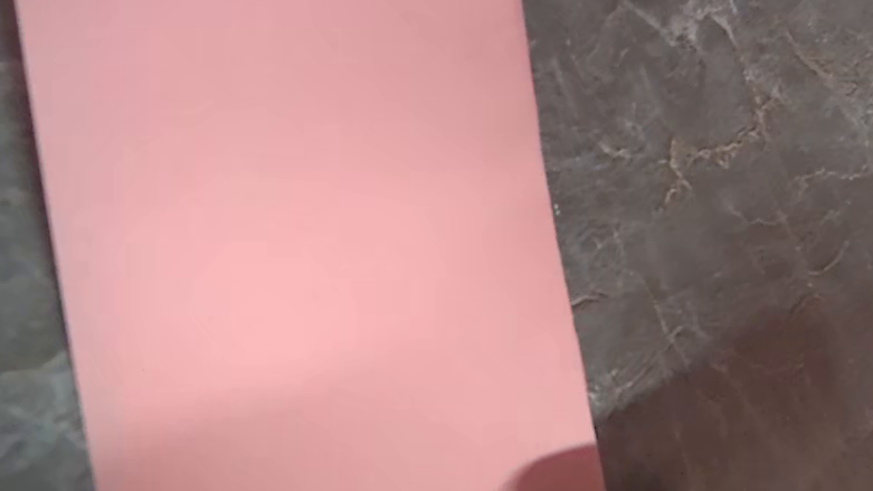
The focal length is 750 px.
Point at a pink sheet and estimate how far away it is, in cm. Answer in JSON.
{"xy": [323, 340], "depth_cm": 10.5}
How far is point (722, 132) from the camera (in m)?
0.158
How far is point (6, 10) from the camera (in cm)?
9.2
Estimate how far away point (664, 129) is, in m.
0.149
